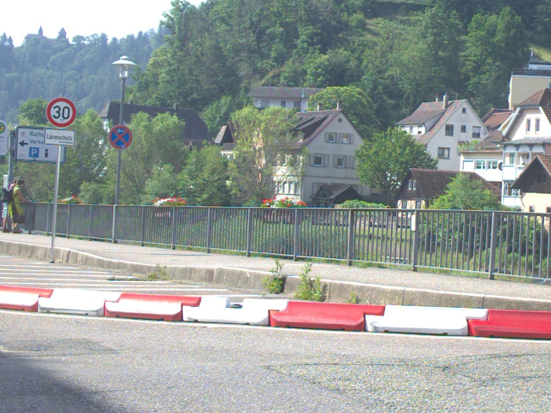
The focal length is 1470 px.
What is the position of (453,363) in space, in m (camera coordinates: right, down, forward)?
(1.39, 1.23, 11.49)

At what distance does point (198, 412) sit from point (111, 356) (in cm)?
288

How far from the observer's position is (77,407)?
917 cm

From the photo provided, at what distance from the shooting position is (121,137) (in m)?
34.4

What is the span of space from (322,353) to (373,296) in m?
5.06

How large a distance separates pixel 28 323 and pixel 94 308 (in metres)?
1.14

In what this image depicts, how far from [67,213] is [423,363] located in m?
29.4

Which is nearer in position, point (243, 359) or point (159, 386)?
point (159, 386)

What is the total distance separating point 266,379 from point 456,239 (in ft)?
32.9

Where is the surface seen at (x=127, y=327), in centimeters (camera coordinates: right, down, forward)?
(-143, 117, 1435)

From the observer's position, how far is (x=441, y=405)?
30.3 feet

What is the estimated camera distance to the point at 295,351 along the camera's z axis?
12.2 m

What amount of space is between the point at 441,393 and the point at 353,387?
24.1 inches

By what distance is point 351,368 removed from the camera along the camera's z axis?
11183mm

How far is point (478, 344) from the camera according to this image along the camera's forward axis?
13.1 m

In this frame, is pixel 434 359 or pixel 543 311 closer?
pixel 434 359

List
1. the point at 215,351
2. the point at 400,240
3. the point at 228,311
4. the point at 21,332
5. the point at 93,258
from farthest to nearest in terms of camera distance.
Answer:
the point at 93,258, the point at 400,240, the point at 228,311, the point at 21,332, the point at 215,351

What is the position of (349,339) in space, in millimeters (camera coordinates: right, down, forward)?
(676, 1206, 13384)

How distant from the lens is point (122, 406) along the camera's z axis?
29.9 feet

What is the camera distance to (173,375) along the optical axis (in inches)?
415

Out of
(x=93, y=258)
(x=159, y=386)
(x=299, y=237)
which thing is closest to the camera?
(x=159, y=386)

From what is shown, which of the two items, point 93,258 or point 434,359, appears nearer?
point 434,359

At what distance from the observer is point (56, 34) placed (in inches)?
1116
